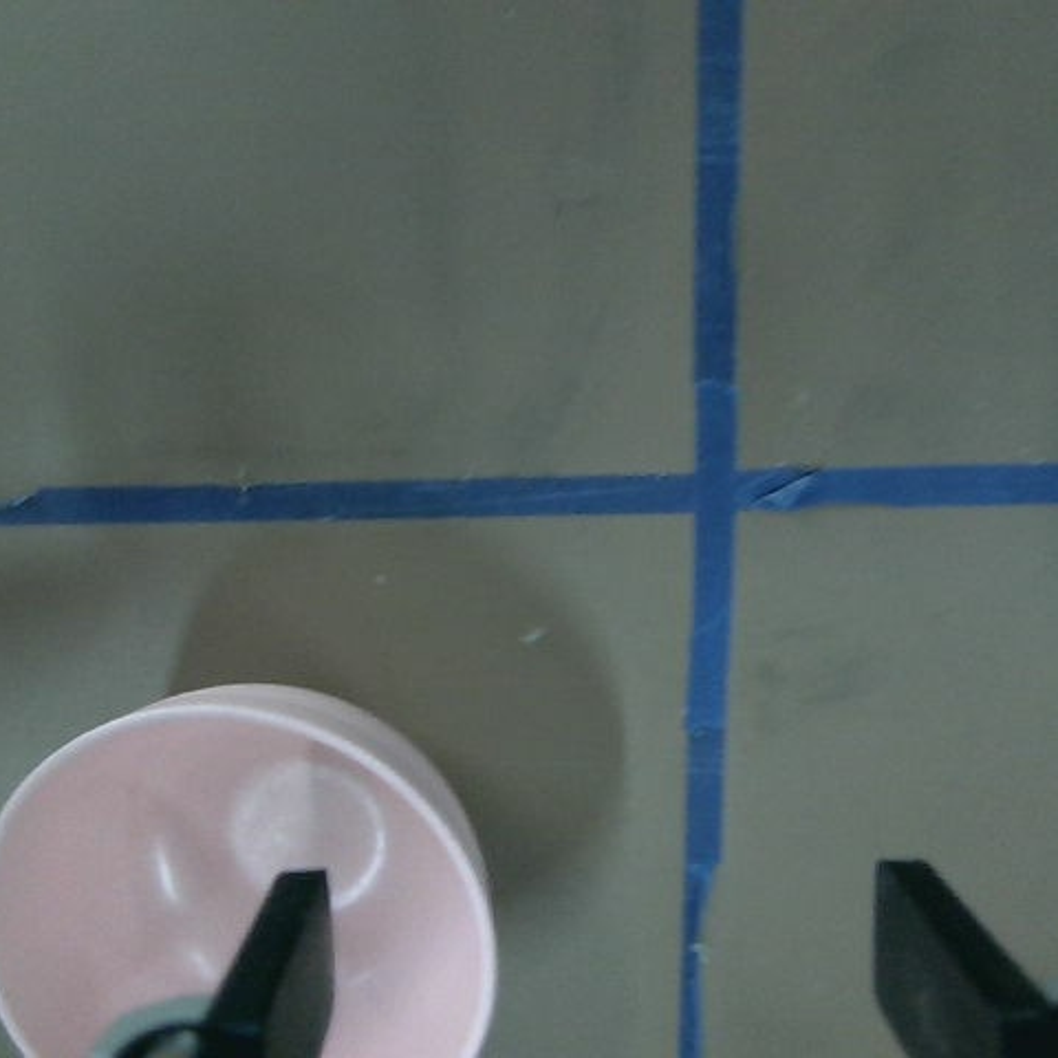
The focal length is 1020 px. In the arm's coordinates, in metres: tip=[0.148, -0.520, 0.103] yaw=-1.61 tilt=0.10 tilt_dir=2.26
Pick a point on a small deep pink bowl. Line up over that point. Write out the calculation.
Small deep pink bowl: at (133, 858)
Where the gripper would land: (601, 689)
Error right in the picture ≈ -0.122 m
Error up in the picture ≈ -0.043 m
Picture right, in the arm's axes = (cos(yaw), sin(yaw)) = (cos(-1.61), sin(-1.61)) = (-0.039, -0.999)
Picture up, in the arm's axes = (-sin(yaw), cos(yaw)) = (0.999, -0.039)
Move = error right × picture right + error up × picture up = -0.122 × (-0.039, -0.999) + (-0.043) × (0.999, -0.039) = (-0.038, 0.124) m
Target = tip + move = (0.148, -0.520) + (-0.038, 0.124) = (0.110, -0.396) m
Length of the move = √((-0.038)² + 0.124²) = 0.130 m
Lined up to begin with (within 0.02 m)? 0.130 ≥ 0.02, so no
